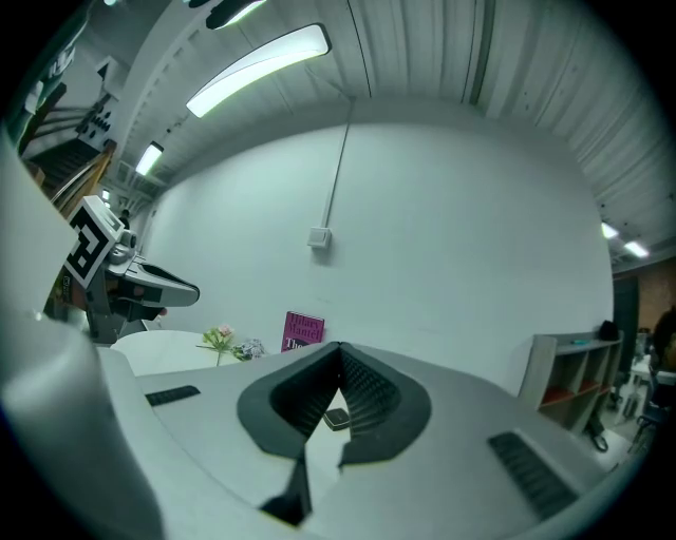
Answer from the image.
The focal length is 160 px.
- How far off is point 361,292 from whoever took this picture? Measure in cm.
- 60.7 centimeters
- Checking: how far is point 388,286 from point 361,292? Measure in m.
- 0.104 meters
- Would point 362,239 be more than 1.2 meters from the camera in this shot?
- nope
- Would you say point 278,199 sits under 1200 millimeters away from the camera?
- yep
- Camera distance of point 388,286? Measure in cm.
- 58.4 centimeters
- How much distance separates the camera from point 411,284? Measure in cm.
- 56.2 centimeters
